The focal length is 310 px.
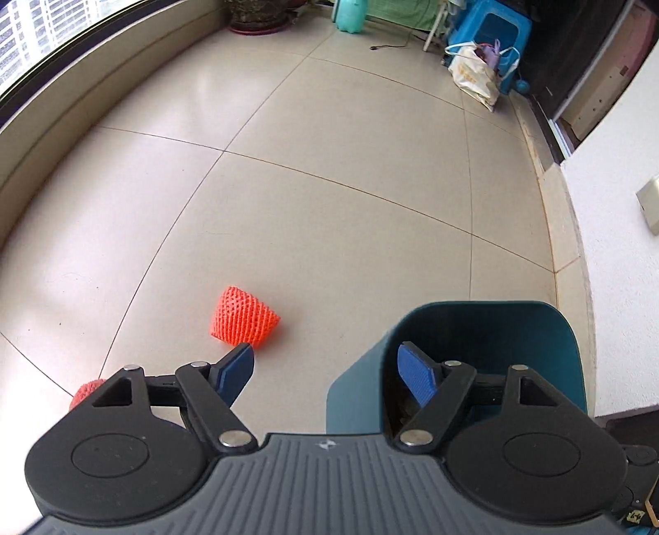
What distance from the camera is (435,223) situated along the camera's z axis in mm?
634

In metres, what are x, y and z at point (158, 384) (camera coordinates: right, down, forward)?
(-0.058, 0.037, 0.083)

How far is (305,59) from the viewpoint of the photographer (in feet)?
2.805

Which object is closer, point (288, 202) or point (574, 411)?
point (574, 411)

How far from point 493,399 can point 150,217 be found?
0.620m

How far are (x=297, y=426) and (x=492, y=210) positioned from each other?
64.6cm

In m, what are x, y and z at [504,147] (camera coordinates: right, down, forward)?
(0.537, -0.400, 0.838)

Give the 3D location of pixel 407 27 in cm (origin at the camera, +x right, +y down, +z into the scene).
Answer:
(34.2, -120.9, 114.8)

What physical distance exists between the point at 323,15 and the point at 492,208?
122.5 centimetres

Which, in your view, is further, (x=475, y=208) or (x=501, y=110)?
(x=501, y=110)

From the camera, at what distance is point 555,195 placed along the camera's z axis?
2.326ft

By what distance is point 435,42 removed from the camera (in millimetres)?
1082

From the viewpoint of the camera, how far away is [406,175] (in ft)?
2.228

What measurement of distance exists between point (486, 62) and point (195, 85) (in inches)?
38.87

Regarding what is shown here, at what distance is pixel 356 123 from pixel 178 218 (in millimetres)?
494

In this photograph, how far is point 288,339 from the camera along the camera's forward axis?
476 mm

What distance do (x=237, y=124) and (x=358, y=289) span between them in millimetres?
494

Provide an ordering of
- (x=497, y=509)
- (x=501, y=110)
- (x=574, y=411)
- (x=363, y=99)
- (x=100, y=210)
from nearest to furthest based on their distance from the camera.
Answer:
1. (x=497, y=509)
2. (x=574, y=411)
3. (x=100, y=210)
4. (x=363, y=99)
5. (x=501, y=110)

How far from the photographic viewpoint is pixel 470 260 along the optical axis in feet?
2.003

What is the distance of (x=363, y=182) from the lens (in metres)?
0.643

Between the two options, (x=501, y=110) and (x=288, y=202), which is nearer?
(x=288, y=202)

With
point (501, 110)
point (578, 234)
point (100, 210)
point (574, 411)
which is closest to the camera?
point (574, 411)

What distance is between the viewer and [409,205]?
641mm
